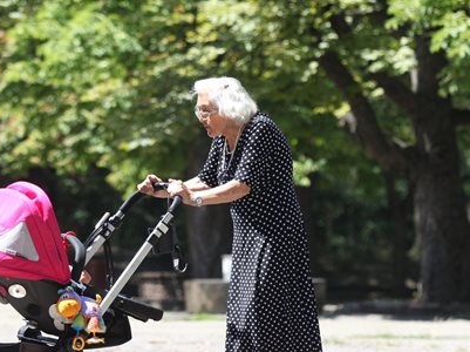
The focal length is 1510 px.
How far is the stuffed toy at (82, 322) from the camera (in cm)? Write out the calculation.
Edge pixels: (73, 288), (73, 349)
Physical size: about 30.9 cm
Size in the image = 349 - 288 = 61 px
Distance from the camera = focal length * physical size / size in the image = 1510 * 30.9 / 61 = 764.9 cm
